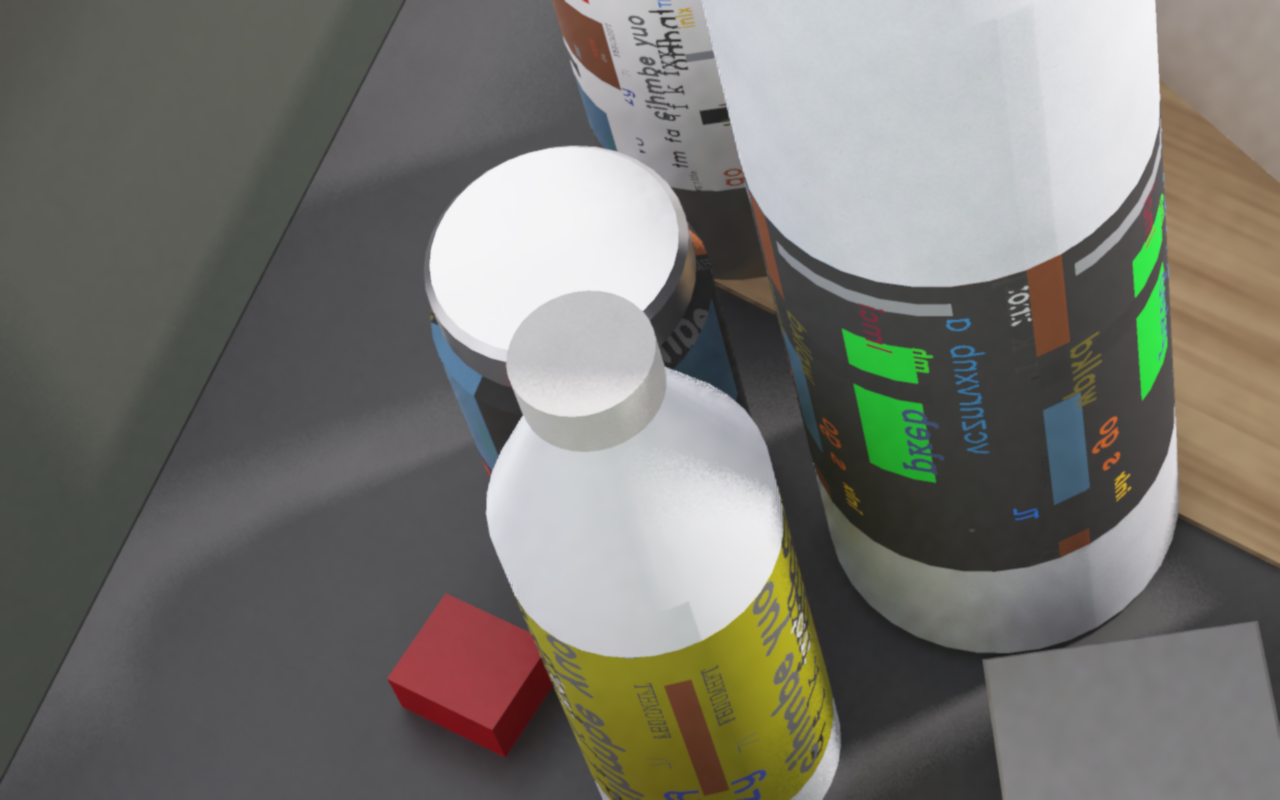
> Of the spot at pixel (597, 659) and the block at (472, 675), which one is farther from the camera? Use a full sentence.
Comparing how far the block at (472, 675) and the spot at pixel (597, 659) are from the camera, the farther is the block at (472, 675).
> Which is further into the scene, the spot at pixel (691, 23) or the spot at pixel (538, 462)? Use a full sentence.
Of the two, the spot at pixel (691, 23) and the spot at pixel (538, 462), the farther is the spot at pixel (691, 23).
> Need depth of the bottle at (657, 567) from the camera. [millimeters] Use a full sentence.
The bottle at (657, 567) appears at a camera distance of 599 millimeters.
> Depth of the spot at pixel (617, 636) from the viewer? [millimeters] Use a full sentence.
Along the camera's viewing axis, the spot at pixel (617, 636) is 611 millimeters out.
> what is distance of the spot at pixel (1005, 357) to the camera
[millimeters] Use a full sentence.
The spot at pixel (1005, 357) appears at a camera distance of 611 millimeters.
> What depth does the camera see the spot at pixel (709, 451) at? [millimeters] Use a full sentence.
The range from the camera to the spot at pixel (709, 451) is 600 millimeters.
